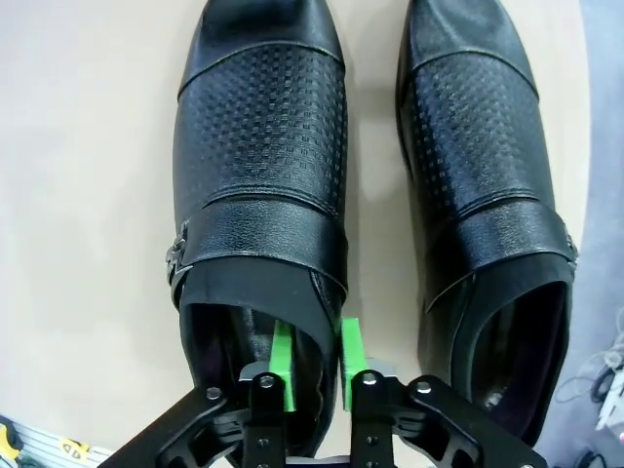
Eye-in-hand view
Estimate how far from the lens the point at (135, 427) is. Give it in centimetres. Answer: 25.9 centimetres
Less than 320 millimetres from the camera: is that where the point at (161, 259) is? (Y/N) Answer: Y
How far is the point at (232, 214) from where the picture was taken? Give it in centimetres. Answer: 12.1 centimetres
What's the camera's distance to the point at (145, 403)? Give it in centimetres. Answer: 25.0 centimetres
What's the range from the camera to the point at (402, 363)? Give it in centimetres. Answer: 23.5 centimetres
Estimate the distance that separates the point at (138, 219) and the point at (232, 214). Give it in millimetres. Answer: 120 millimetres
